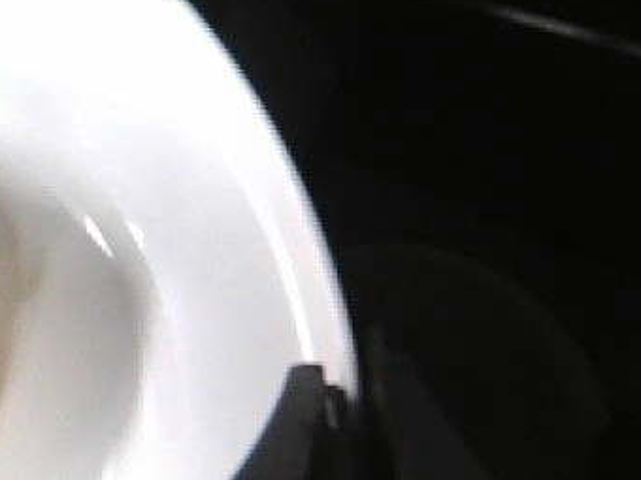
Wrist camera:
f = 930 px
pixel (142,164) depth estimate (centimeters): 14.2
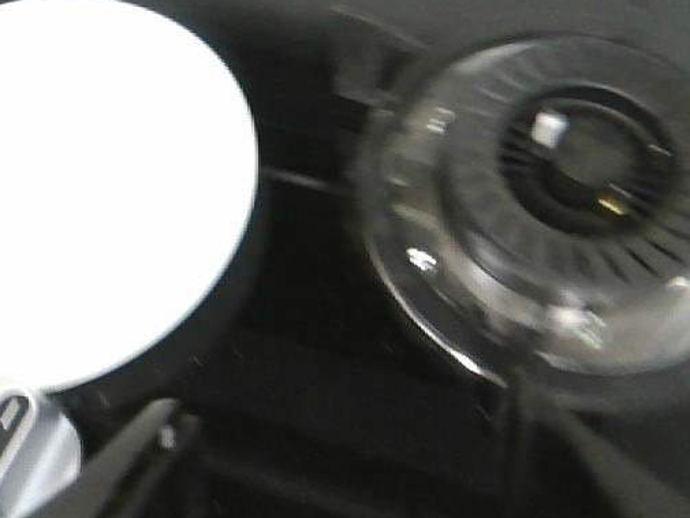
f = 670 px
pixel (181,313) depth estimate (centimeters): 24.9
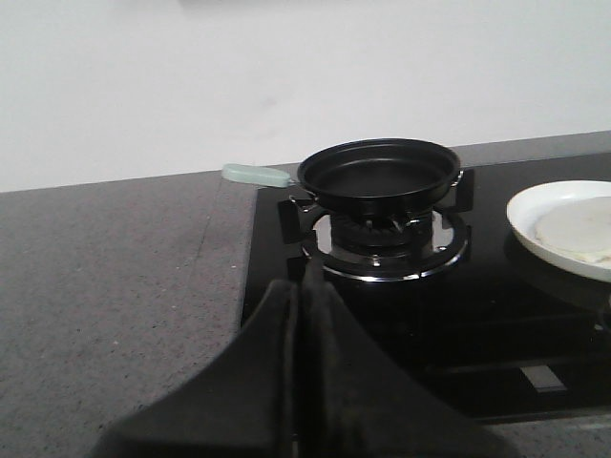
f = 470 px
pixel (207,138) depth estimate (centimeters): 74.8
